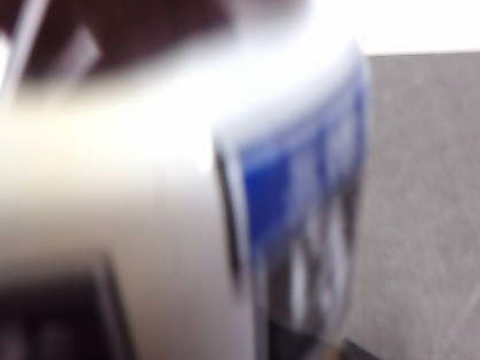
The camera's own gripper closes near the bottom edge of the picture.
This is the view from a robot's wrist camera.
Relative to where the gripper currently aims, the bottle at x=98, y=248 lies 0.01 m left and 0.06 m up.
